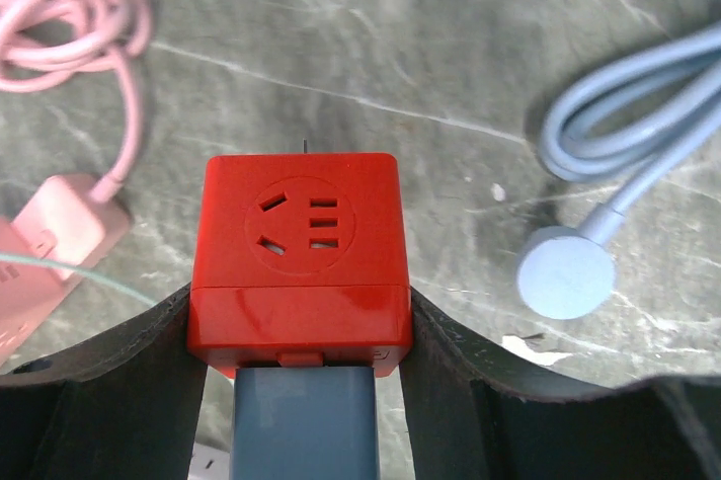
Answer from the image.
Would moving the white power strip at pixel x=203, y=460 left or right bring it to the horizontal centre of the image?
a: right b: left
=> a
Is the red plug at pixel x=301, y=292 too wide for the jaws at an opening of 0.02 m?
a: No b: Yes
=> b
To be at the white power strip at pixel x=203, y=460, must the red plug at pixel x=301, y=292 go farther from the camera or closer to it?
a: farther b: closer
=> a
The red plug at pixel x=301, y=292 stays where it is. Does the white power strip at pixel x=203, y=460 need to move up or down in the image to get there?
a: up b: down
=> a
